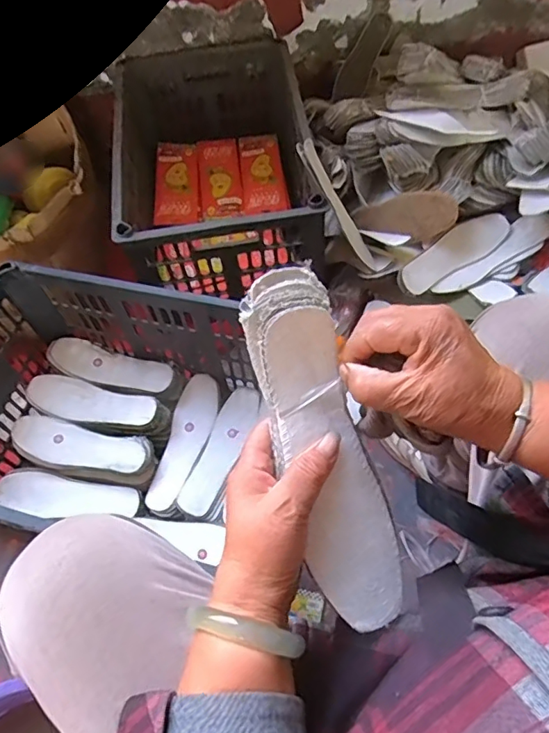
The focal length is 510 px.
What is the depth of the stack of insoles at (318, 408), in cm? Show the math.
Edges: (271, 269), (374, 630)
Real span ~ 25.3 cm
Span in the image = sqrt((374 - 271)**2 + (630 - 269)**2) = 375 px
Depth = focal length * real span / span in the image = 510 * 25.3 / 375 = 34.4 cm
